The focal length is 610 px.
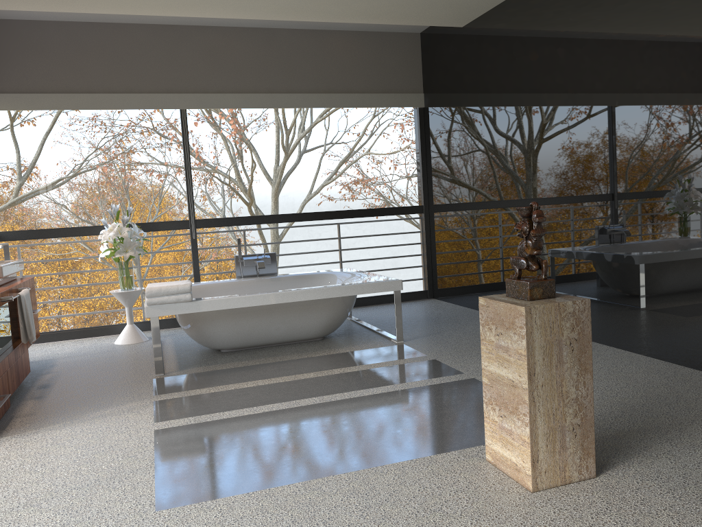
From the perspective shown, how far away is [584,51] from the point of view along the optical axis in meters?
4.34

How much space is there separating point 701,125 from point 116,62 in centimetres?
499

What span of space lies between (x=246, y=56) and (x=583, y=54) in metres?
3.36

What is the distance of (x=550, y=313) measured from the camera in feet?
7.33

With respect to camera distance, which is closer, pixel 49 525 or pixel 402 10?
pixel 49 525

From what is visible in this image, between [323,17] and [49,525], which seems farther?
[323,17]

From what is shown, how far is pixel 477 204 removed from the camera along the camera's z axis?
593 cm

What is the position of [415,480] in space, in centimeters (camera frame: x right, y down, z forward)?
(25, 89, 241)

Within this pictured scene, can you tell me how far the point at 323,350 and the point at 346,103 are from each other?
299 cm

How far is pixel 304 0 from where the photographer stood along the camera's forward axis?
16.1 ft

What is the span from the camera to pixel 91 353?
521 centimetres

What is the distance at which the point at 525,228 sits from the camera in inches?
93.1

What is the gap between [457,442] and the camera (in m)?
2.77

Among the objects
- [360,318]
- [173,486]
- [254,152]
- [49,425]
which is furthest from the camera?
[254,152]

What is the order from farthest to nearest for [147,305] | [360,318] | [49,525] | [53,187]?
[53,187]
[360,318]
[147,305]
[49,525]

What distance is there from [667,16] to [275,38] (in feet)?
12.7

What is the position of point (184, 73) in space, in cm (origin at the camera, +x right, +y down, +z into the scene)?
(-165, -182, 603)

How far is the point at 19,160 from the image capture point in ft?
53.6

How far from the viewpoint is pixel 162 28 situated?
19.5 ft

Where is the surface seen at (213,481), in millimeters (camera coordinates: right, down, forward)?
(-570, 928, 2523)

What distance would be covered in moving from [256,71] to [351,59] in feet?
3.45

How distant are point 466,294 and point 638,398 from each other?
3107mm

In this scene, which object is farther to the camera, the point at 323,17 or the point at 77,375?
the point at 323,17
